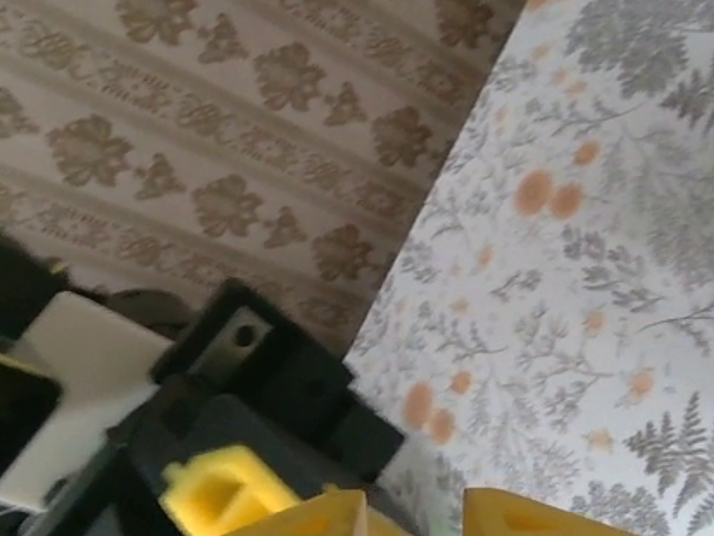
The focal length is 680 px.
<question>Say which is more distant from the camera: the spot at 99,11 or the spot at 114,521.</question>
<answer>The spot at 99,11</answer>
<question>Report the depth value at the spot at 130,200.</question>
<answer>65.2 cm</answer>
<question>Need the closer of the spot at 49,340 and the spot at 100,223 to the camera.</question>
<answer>The spot at 49,340</answer>
